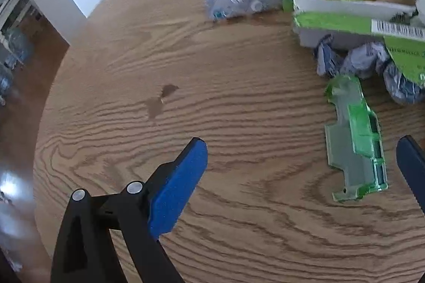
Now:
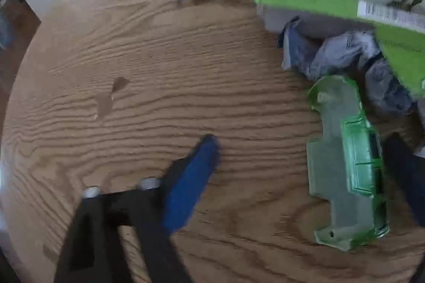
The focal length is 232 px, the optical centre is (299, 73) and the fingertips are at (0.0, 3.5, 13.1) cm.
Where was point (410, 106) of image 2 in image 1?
[418, 93]
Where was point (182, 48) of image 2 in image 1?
[222, 60]
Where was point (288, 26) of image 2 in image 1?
[322, 42]
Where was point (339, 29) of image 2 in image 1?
[359, 42]
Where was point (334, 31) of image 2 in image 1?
[356, 44]
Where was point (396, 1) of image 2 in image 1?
[399, 14]
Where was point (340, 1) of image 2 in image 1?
[358, 20]
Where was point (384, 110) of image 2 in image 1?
[400, 98]
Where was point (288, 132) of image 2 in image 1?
[311, 120]
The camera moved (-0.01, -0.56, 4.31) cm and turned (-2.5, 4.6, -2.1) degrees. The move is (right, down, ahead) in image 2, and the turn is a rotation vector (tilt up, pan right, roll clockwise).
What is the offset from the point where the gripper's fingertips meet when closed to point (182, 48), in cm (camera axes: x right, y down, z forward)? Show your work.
Match in image 1: (222, 60)
Lens distortion: too large to triangulate
Estimated depth ≈ 15.3 cm
Right of the camera ≈ -8.5 cm
Down from the camera ≈ -1.8 cm
Offset = (right, down, depth) − fingertips = (-8.5, -1.8, 15.3) − (0.0, 3.5, 13.1) = (-8.5, -5.3, 2.2) cm
Is that point where the fingertips would close? no
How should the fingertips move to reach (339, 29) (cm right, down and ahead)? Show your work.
Match in image 1: (359, 42)
Lens distortion: too large to triangulate
Estimated depth ≈ 11.3 cm
Right of the camera = (x − centre x) × depth / focal length = (339 − 299) × 11.3 / 232 = 1.9 cm
Down from the camera = (y − centre y) × depth / focal length = (29 − 73) × 11.3 / 232 = -2.1 cm
Offset = (right, down, depth) − fingertips = (1.9, -2.1, 11.3) − (0.0, 3.5, 13.1) = (1.9, -5.6, -1.8) cm
Is that point where the fingertips would close? no
